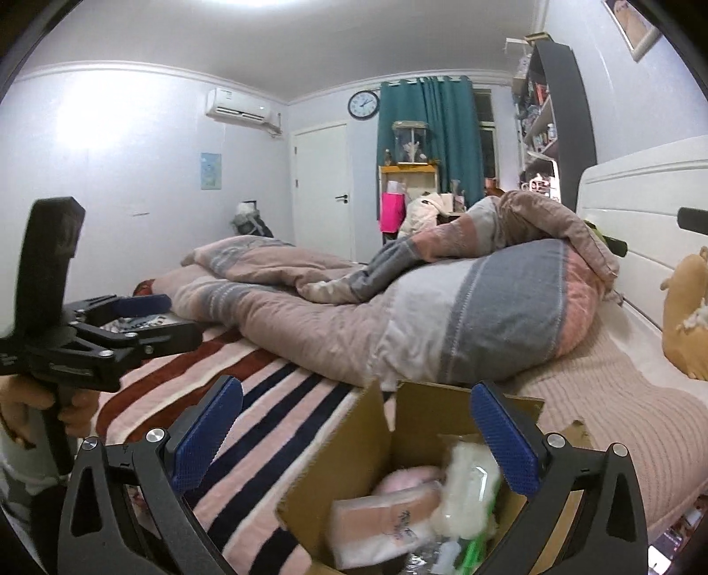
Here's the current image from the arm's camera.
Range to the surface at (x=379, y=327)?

about 50.0 cm

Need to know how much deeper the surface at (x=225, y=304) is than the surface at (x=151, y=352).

about 52.9 cm

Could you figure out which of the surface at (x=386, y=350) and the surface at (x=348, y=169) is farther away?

the surface at (x=348, y=169)

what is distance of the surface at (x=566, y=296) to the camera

about 38.6 cm

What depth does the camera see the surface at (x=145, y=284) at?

about 95.5 cm

